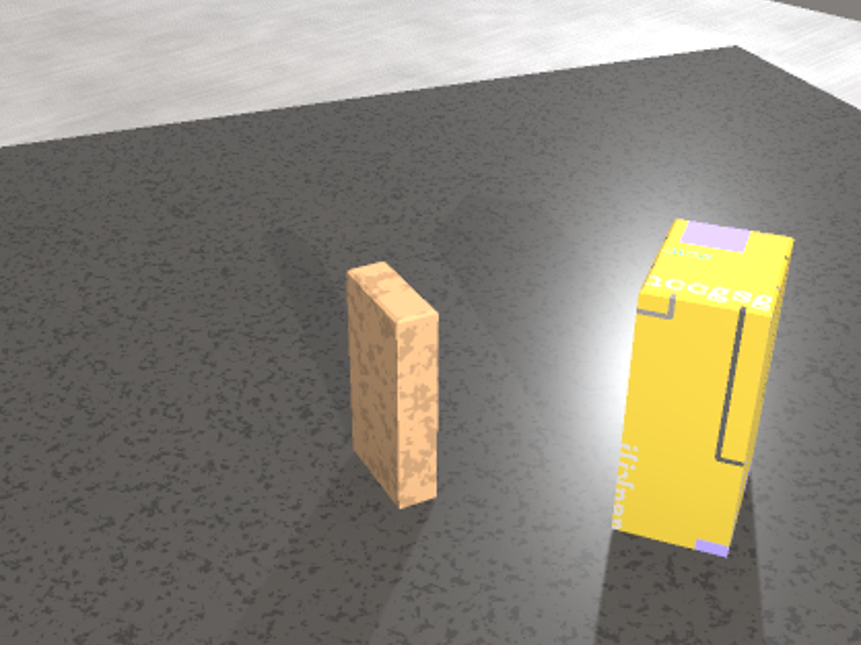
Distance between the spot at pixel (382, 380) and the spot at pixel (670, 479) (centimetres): 7.1
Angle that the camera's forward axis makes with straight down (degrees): 59
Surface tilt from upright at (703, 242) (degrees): 90
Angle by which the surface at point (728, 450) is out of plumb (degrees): 0
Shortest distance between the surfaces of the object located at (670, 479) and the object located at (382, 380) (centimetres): 4.4
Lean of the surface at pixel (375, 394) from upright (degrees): 0
